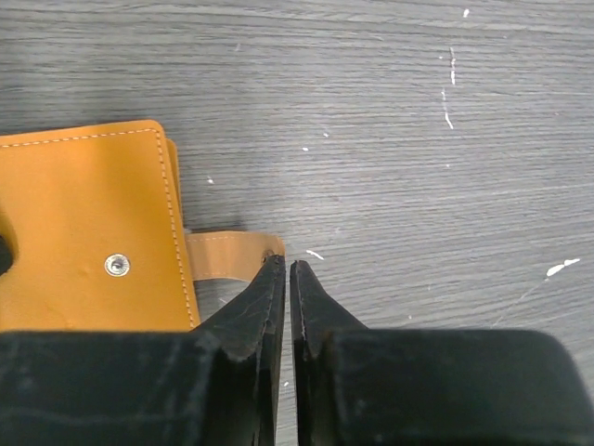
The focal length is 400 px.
Q1. Report the depth value at pixel column 510, row 30.
A1. 20.2 cm.

Q2. In this image, which is closer: pixel column 364, row 216 or pixel column 200, row 134?
A2. Pixel column 200, row 134.

Q3. How far is pixel column 510, row 30 away from pixel column 510, row 201?
A3. 8.9 cm.

Q4. Distance of pixel column 510, row 201 from the lens?
A4. 22.6 cm.

Q5. I'd like to know the distance between pixel column 484, row 280 and pixel column 94, row 105.
A5. 21.9 cm.

Q6. At what distance from the camera does pixel column 484, row 280 appear?
A6. 23.4 cm.

